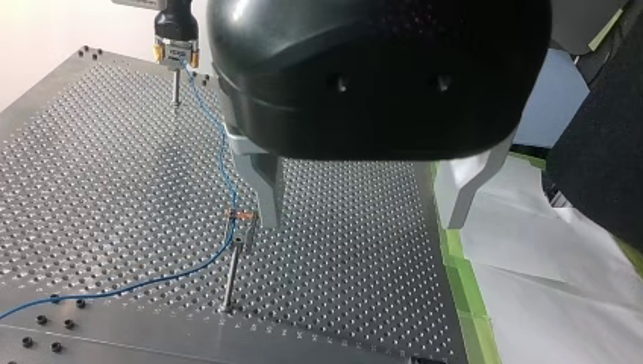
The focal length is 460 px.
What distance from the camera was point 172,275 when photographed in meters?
0.618

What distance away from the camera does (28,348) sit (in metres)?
0.497

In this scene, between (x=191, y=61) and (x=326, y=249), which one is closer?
(x=326, y=249)

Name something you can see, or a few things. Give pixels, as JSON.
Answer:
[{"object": "clip", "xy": [240, 220]}]

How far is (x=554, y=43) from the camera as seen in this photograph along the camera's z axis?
57.68 inches

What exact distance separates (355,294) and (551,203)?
0.586 metres

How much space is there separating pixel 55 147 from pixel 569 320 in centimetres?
87.7

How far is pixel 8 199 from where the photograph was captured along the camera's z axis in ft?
2.131

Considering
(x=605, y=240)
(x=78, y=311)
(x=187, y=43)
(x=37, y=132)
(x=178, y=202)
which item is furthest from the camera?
(x=605, y=240)

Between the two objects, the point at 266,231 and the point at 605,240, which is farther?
the point at 605,240

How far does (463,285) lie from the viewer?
0.740 meters

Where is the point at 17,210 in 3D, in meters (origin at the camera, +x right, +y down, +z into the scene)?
(-0.428, 0.019, 0.639)

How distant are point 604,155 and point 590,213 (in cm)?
12.6

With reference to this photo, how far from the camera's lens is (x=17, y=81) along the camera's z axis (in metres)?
1.009

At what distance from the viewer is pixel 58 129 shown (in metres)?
0.796

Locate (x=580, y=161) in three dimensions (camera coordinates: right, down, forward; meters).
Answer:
(0.540, -0.074, 0.986)

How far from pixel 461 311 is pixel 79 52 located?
0.949 meters

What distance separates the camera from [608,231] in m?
0.954
